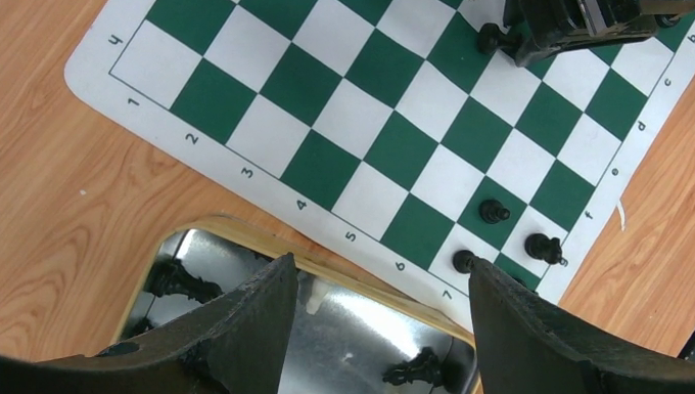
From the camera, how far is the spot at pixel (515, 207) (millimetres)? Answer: 287 millimetres.
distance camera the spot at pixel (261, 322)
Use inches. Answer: 4.2 inches.
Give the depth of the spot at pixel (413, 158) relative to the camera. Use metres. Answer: 0.280 metres.
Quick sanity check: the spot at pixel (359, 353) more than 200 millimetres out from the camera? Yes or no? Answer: Yes.
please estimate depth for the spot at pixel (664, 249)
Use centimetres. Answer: 29.9 centimetres.
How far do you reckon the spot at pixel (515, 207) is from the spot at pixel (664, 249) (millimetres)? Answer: 123 millimetres.
